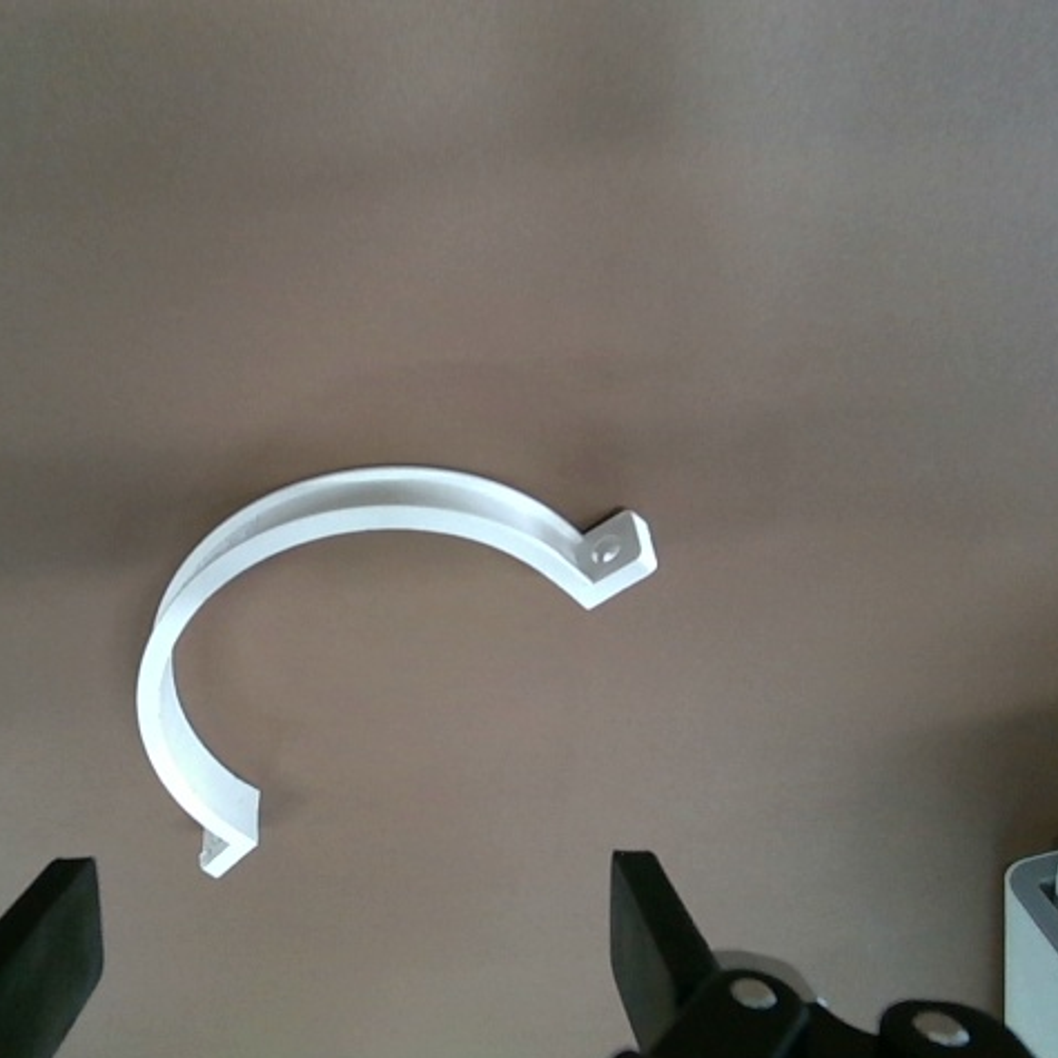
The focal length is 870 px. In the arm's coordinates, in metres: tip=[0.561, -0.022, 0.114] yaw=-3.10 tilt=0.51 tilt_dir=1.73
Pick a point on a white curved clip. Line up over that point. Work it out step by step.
White curved clip: at (366, 497)
Spot straight below the gripper: (352, 524)
Offset right in the picture ≈ 0.005 m
Offset up in the picture ≈ 0.017 m
Picture right, in the arm's axes = (cos(yaw), sin(yaw)) = (cos(-3.10), sin(-3.10)) = (-0.999, -0.042)
Picture up, in the arm's axes = (-sin(yaw), cos(yaw)) = (0.042, -0.999)
Move = offset right * picture right + offset up * picture up = 0.005 * (-0.999, -0.042) + 0.017 * (0.042, -0.999) = (-0.004, -0.017) m
New position = tip + move = (0.561, -0.022) + (-0.004, -0.017) = (0.557, -0.039) m
Length of the move = sqrt((-0.004)^2 + (-0.017)^2) = 0.017 m
Already lined up (within 0.02 m)? 0.017 < 0.02, so yes
